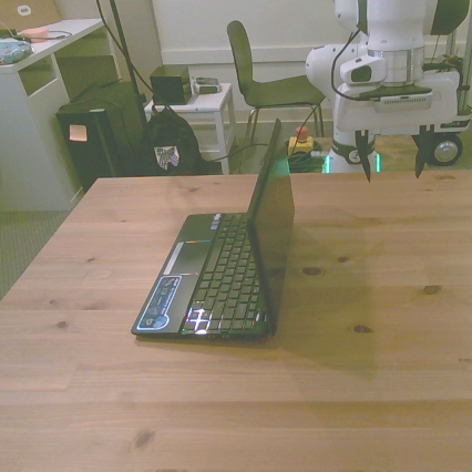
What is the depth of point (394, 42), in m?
0.627
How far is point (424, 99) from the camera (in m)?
0.689
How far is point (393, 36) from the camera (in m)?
0.625
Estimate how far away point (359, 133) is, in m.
0.721
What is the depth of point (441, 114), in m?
0.697
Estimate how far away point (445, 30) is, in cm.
70.7
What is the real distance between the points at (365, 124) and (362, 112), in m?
0.021
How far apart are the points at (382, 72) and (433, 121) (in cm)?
12.5
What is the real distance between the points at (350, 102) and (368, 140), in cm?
7.4
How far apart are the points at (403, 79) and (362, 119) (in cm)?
9.0
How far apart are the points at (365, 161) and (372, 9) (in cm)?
23.8
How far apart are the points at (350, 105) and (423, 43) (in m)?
0.139
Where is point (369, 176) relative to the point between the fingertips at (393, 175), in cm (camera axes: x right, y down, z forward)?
-4.5, 0.3, -1.1
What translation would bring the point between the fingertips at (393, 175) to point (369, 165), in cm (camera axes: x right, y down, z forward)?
-4.7, -1.6, -2.0
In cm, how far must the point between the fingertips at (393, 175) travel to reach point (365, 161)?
6.4
